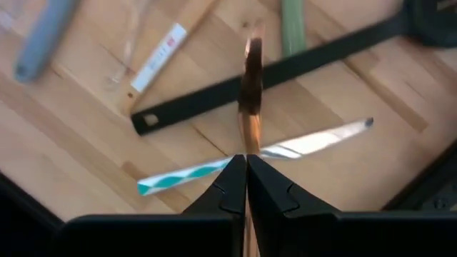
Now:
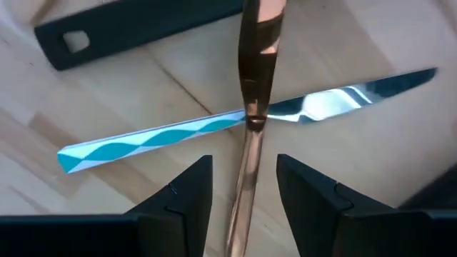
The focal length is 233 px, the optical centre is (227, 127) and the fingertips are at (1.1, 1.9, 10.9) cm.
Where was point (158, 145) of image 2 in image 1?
[195, 176]
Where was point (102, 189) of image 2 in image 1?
[160, 206]
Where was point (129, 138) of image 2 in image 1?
[178, 173]
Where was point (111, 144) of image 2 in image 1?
[167, 177]
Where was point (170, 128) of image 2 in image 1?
[202, 166]
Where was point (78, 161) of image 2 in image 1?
[149, 188]
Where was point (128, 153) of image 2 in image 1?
[177, 182]
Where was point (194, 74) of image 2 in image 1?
[215, 133]
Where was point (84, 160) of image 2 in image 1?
[152, 188]
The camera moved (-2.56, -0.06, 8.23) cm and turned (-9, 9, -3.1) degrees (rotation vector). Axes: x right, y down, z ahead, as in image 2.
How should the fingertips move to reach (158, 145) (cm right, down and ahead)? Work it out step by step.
In image 1: (195, 176)
Lens distortion: small
Corrected for the turn = (195, 176) rotated by (9, -9, 3.1) degrees = (156, 137)
Parallax in y = 137 - 145 = -8 px, too small to triangulate
Depth by eye: about 13.3 cm
Right of the camera = (x - centre x) * depth / focal length = (158 - 227) * 13.3 / 233 = -3.9 cm
Down from the camera = (y - centre y) * depth / focal length = (145 - 127) * 13.3 / 233 = 1.0 cm
Offset = (right, down, depth) - fingertips = (-3.9, 1.0, 13.3) - (1.1, 1.9, 10.9) = (-5.0, -0.9, 2.4) cm
Between the fingers? no
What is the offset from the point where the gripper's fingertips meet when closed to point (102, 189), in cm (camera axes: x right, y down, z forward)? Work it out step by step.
In image 1: (160, 206)
Lens distortion: small
Corrected for the turn = (160, 206) rotated by (9, -9, 3.1) degrees = (118, 166)
Parallax in y = 166 - 189 = -23 px
Pixels from centre = 166 - 127 = 39 px
Depth = (focal length * move down - pixels from centre * move ahead) / parallax = (233 * (-0.06) - 39 * 8.23) / (-23) = (-13.98 - 320.97) / (-23) = -334.95 / (-23) = 14.6 cm
Right of the camera = (x - centre x) * depth / focal length = (102 - 227) * 14.6 / 233 = -7.8 cm
Down from the camera = (y - centre y) * depth / focal length = (189 - 127) * 14.6 / 233 = 3.9 cm
Offset = (right, down, depth) - fingertips = (-7.8, 3.9, 14.6) - (1.1, 1.9, 10.9) = (-8.9, 2.0, 3.7) cm
Between the fingers? no
